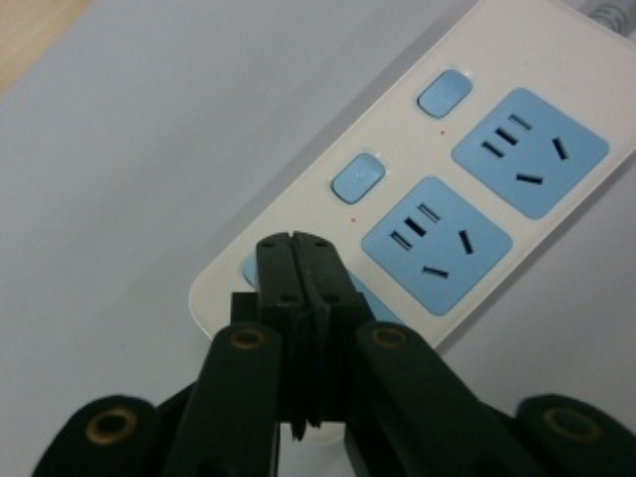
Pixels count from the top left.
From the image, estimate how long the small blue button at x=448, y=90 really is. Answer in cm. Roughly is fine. 2 cm
